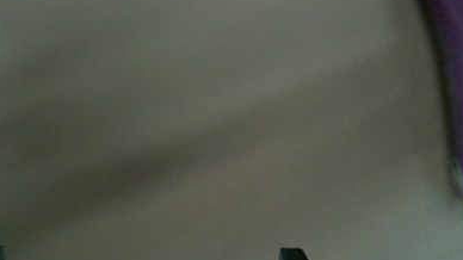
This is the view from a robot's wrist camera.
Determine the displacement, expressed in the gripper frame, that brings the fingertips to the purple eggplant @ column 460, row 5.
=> About 20.4 cm to the right, 10.1 cm up and 15.5 cm forward.
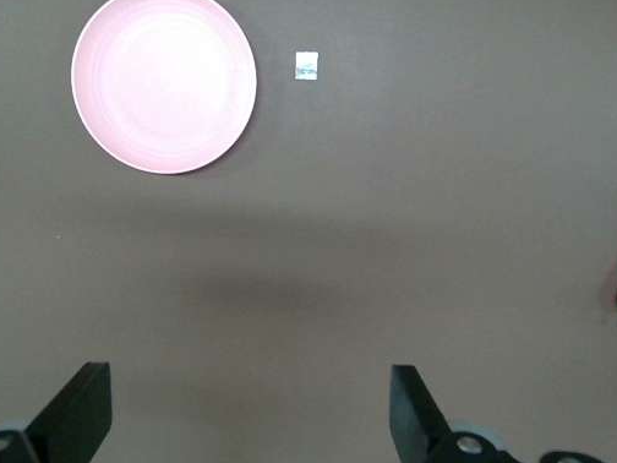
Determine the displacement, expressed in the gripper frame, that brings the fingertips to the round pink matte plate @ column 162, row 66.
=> About 12.2 cm to the left, 17.2 cm up and 37.4 cm forward.
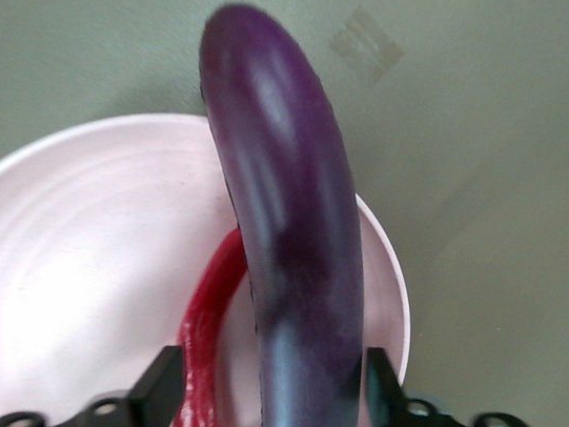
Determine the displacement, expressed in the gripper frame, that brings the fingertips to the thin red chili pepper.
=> About 3.2 cm to the left, 2.6 cm down and 0.2 cm back.
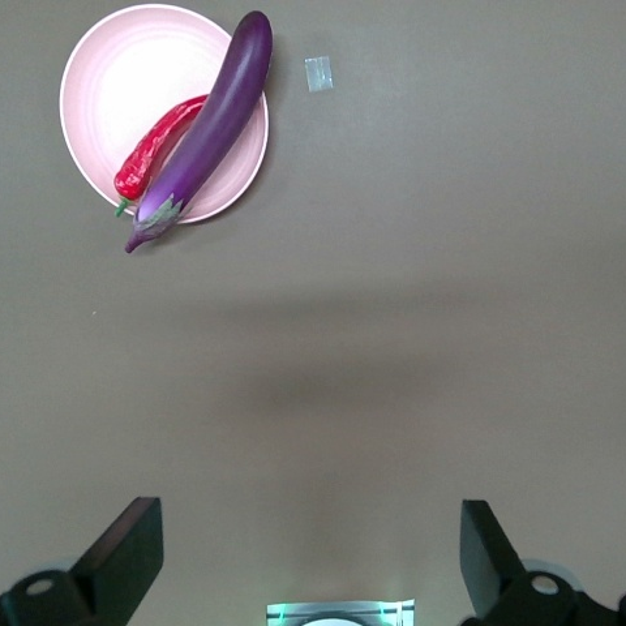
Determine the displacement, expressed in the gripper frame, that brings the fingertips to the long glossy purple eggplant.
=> About 9.6 cm to the left, 22.2 cm up and 30.7 cm forward.
